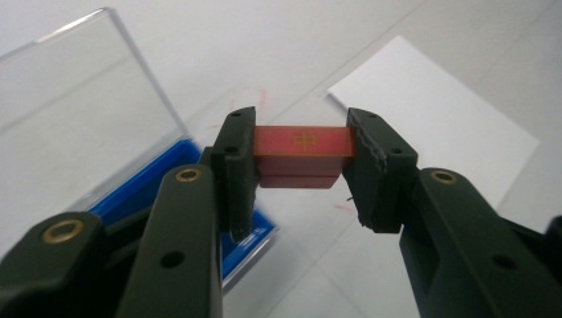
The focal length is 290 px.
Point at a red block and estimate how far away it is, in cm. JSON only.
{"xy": [302, 155], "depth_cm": 10.0}
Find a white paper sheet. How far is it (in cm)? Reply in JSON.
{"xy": [467, 141], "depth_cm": 22.8}
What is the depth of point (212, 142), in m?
0.21
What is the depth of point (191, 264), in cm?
5.2
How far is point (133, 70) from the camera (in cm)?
22.4
